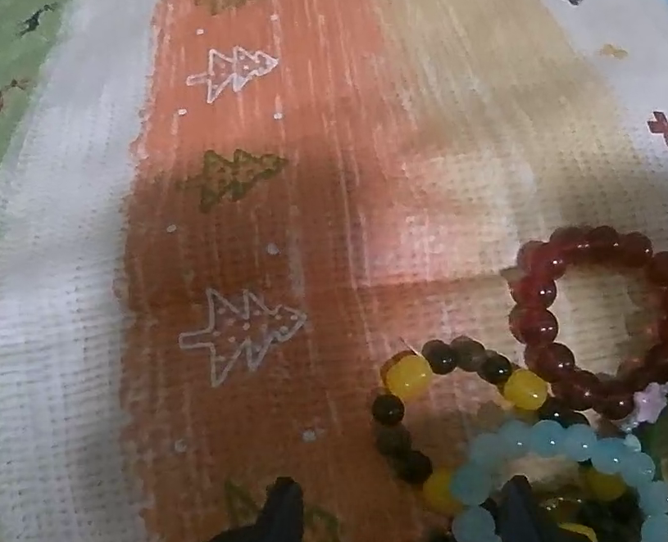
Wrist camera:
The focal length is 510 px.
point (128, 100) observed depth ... 213mm
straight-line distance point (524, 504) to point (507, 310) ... 81mm
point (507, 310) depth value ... 159mm
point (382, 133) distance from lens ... 194mm
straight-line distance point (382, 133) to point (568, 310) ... 98mm
